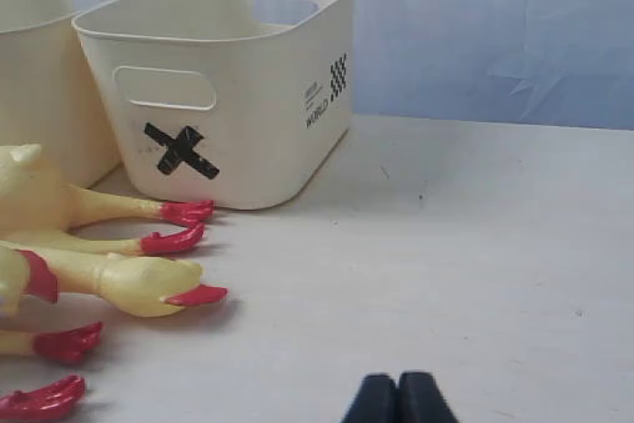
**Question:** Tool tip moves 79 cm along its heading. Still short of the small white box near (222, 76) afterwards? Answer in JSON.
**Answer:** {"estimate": false}

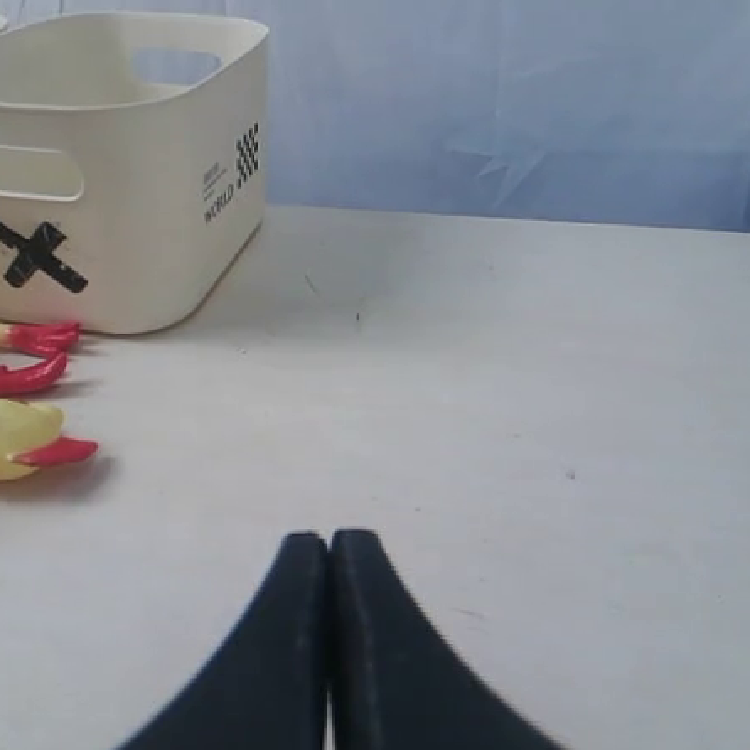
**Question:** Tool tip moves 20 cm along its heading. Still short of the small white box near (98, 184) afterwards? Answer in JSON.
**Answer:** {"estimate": true}

